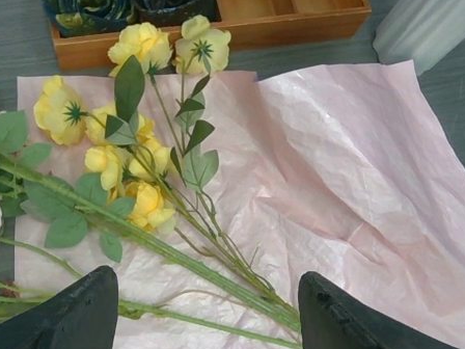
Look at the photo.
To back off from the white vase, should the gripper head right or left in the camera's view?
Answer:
Left.
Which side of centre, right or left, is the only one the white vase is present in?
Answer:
Right.
